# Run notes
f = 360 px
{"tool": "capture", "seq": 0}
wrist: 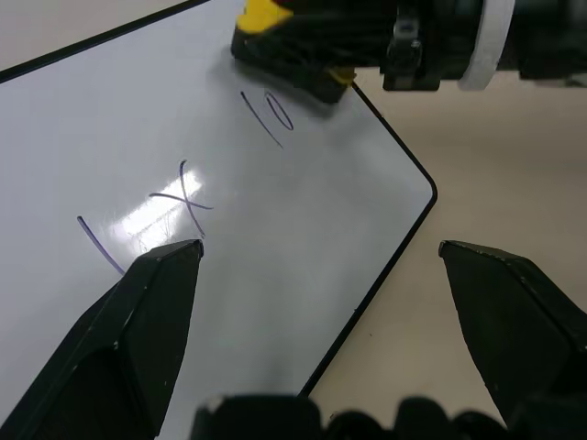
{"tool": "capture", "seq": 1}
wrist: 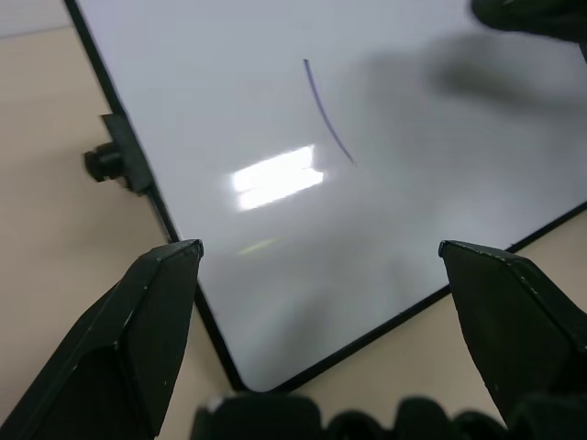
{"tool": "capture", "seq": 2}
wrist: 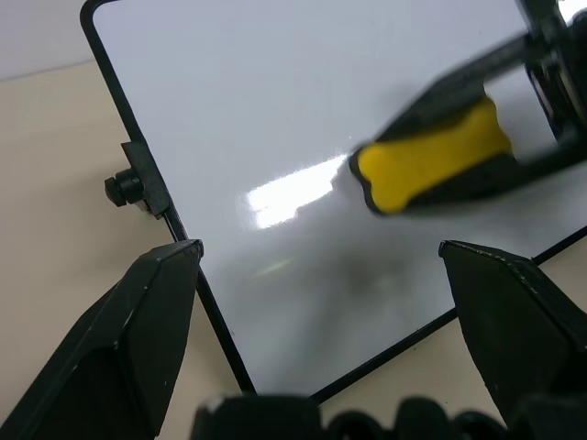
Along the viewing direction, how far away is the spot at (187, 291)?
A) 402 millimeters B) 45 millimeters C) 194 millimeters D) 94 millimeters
D
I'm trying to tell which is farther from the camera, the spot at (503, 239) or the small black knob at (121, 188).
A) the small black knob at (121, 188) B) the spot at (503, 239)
B
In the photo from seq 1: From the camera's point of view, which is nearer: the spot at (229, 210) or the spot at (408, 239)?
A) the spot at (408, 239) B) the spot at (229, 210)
B
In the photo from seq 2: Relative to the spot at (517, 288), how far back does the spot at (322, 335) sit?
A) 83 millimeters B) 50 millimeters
A
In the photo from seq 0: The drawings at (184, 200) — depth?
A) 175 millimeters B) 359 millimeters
A
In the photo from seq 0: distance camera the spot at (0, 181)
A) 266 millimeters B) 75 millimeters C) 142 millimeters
C
